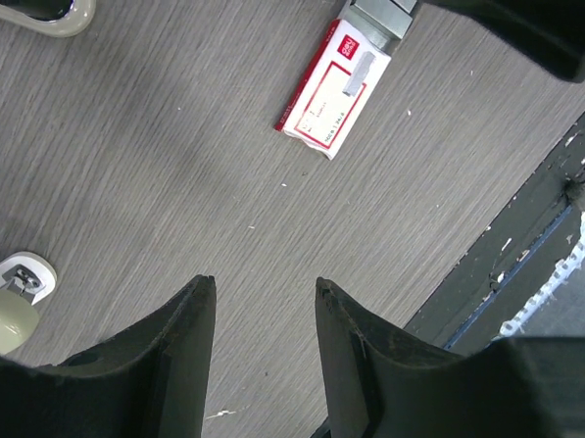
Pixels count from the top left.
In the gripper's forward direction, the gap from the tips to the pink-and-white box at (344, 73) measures 127 mm.
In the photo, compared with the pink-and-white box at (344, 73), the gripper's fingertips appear lower.
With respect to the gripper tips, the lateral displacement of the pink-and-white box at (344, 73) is 45 mm to the right.
